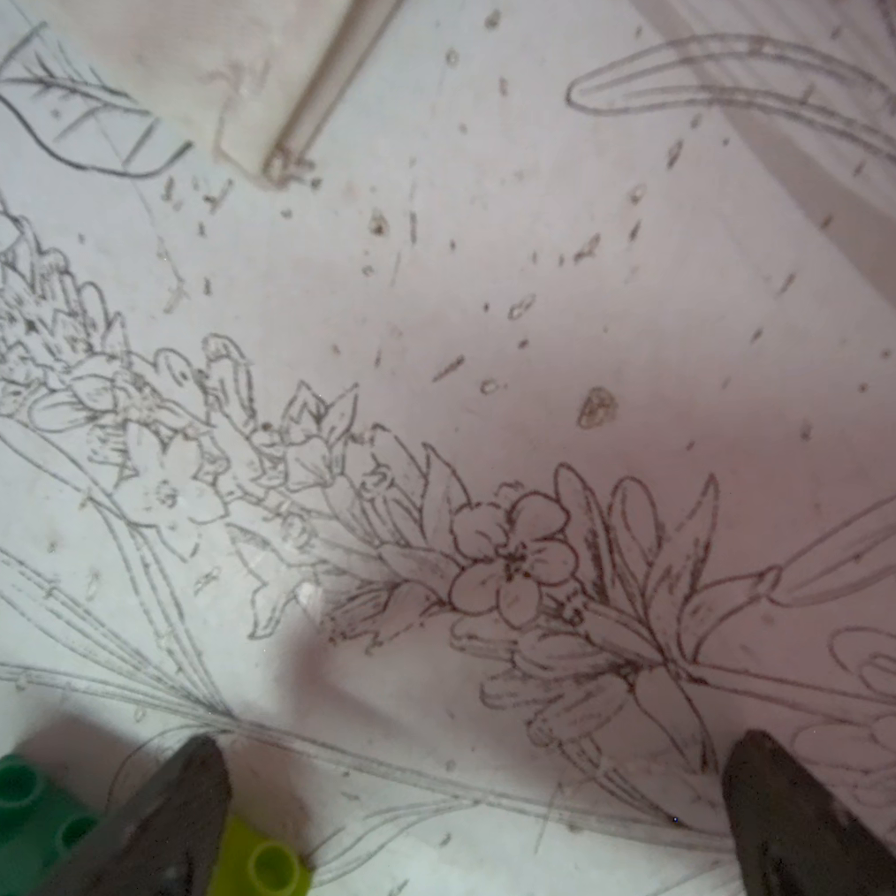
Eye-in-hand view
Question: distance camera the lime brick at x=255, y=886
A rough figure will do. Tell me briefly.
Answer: Looks like 11 cm.

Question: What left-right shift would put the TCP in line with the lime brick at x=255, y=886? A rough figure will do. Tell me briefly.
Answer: 4 cm to the left.

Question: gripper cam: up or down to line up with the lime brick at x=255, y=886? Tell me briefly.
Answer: Down from the camera's view.

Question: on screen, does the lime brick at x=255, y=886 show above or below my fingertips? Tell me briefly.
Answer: The lime brick at x=255, y=886 appears below the fingertips in the shot.

